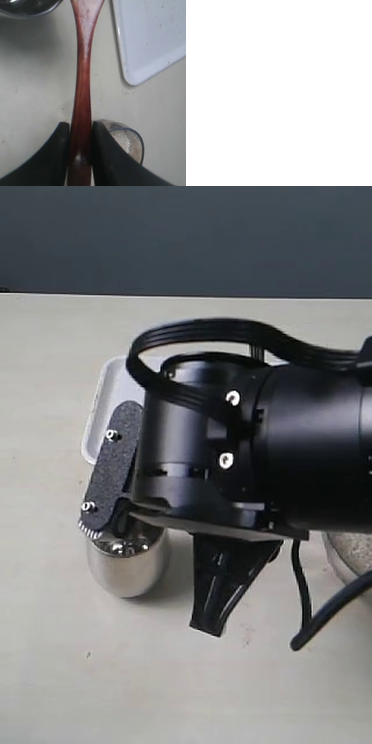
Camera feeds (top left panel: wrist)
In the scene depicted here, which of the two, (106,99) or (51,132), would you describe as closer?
(51,132)

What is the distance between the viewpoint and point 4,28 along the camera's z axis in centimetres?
17.6

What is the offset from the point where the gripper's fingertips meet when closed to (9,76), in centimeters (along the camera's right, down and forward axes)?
(-8.0, -4.4, 7.3)

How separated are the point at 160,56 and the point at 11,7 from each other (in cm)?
24.7

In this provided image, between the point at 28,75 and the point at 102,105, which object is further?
the point at 102,105

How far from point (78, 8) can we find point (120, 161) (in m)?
0.08

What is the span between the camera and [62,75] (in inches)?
9.10

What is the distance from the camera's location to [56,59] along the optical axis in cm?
21.8

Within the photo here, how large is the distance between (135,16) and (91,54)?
8.4 centimetres

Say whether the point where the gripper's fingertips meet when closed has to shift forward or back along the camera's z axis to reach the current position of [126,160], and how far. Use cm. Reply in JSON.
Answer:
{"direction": "back", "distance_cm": 4.3}

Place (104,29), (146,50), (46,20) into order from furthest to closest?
(146,50), (104,29), (46,20)

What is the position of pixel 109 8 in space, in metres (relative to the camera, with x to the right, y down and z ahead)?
(0.021, -0.106, 0.238)

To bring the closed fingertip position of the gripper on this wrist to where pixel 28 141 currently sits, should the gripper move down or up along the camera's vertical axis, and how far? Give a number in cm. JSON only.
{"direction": "down", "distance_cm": 3.3}

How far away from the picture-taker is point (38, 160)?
0.245 ft

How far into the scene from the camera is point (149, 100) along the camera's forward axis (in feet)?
1.18

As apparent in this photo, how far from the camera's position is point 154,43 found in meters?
0.31

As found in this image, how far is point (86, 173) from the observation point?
104mm

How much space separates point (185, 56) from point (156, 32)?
0.11m

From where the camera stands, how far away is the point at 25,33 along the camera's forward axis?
18.9 centimetres

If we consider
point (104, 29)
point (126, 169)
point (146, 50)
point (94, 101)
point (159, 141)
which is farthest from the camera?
point (159, 141)

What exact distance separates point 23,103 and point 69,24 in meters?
0.10

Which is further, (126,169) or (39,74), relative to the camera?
(39,74)

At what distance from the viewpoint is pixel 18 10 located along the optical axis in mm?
160

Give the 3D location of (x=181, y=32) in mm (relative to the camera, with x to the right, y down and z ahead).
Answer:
(153, -105, 339)

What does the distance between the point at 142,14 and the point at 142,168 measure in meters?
0.25

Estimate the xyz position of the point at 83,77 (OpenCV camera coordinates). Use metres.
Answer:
(-0.005, -0.009, 0.104)

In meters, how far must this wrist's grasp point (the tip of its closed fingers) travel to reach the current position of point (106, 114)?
0.18
